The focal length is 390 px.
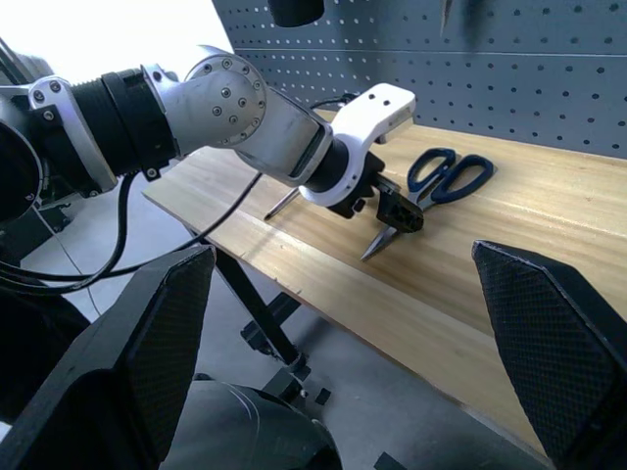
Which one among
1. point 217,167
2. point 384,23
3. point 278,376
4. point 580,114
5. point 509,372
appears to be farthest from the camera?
point 278,376

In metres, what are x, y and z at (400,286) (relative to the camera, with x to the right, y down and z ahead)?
(0.080, 0.047, 0.346)

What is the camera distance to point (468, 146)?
44.0 centimetres

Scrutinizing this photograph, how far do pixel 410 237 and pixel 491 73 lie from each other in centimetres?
20.7

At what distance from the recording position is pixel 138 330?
64 mm

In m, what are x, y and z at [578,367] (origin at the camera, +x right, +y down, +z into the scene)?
(0.045, 0.023, 0.064)

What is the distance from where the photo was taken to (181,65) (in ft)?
0.794

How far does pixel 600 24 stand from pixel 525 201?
15.7 centimetres

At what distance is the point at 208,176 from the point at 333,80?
0.247 meters

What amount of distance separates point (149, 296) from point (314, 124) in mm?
252

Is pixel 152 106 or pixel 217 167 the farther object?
pixel 217 167

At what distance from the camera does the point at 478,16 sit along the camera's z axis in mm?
379

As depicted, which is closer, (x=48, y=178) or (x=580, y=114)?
(x=48, y=178)

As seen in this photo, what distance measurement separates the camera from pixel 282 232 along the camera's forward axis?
1.491 ft

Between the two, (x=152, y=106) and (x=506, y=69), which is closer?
(x=152, y=106)

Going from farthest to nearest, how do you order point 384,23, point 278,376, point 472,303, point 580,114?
point 278,376
point 384,23
point 580,114
point 472,303

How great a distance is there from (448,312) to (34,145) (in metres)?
0.305

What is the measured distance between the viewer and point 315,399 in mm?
944

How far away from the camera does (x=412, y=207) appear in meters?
0.376

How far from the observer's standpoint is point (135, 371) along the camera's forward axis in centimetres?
6.1

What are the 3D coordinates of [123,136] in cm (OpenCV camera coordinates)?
(-11.3, -5.9, 23.1)

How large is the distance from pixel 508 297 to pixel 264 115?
22.6 centimetres

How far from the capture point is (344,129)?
0.346 meters
